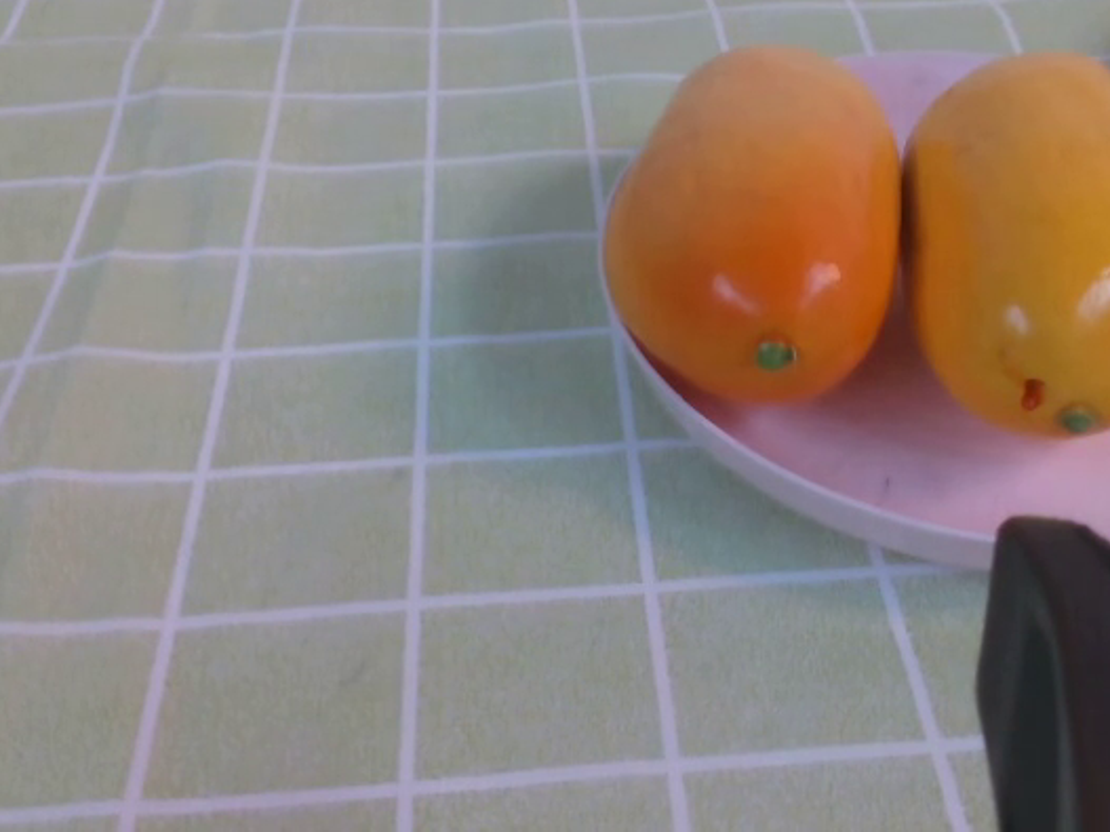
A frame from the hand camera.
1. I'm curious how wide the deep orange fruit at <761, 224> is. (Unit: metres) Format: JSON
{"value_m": 0.066}
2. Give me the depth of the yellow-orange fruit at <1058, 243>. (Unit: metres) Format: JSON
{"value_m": 0.252}
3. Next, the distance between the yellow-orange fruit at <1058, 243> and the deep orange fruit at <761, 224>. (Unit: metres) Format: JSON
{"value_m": 0.058}
